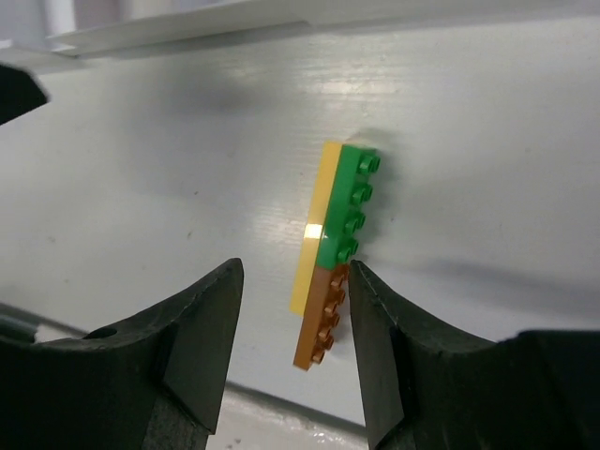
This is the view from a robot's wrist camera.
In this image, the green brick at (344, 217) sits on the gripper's right.
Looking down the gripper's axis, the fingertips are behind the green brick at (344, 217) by 3.9 cm.
